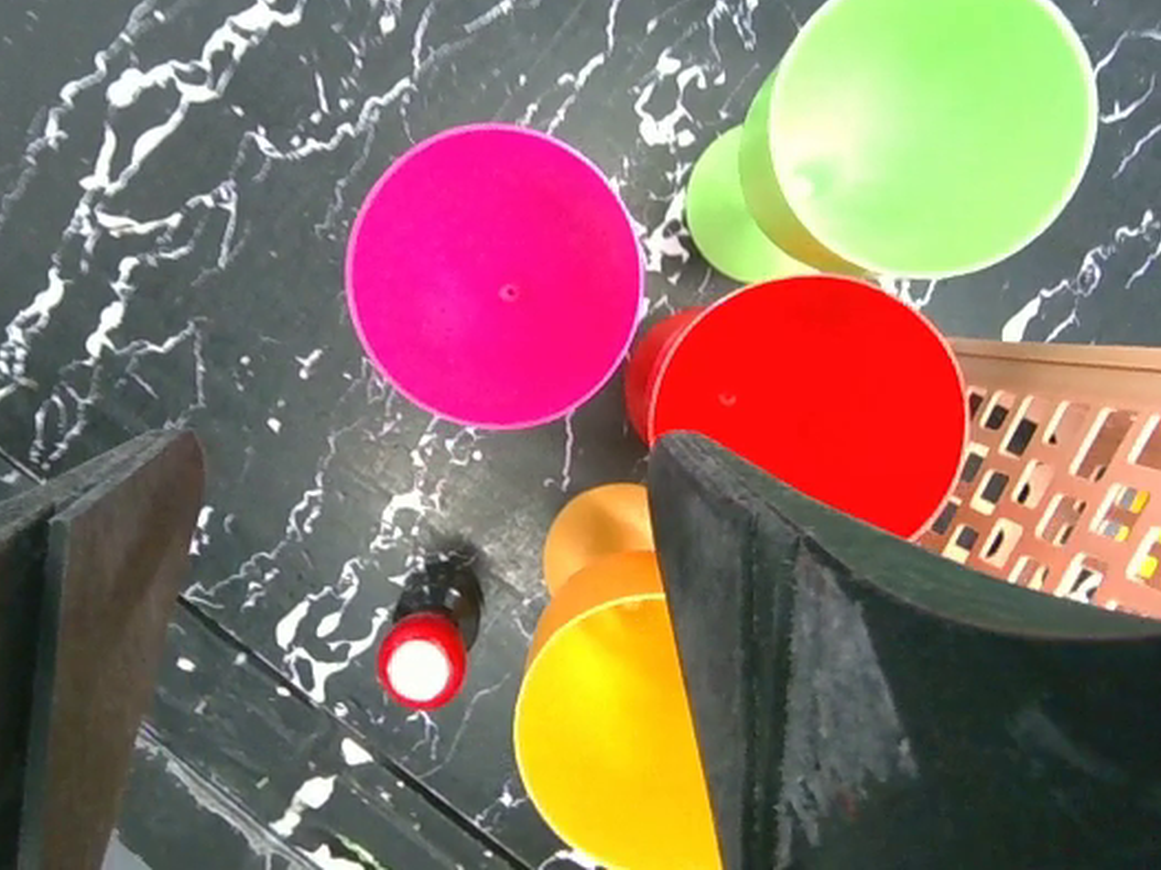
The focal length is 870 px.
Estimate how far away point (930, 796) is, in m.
0.068
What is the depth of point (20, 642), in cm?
9.0
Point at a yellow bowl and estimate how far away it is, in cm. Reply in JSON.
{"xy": [606, 743], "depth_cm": 29.1}
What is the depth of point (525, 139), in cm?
23.8
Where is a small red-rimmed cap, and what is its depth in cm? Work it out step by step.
Pixel: (421, 650)
Endpoints: (421, 613), (421, 708)
Apparent size = 708 - 613 = 95 px
Real size: about 3.6 cm
Distance from the camera = focal length * real size / apparent size = 870 * 3.6 / 95 = 33.0 cm
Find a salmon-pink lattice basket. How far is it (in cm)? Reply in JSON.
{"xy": [1058, 507], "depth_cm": 24.6}
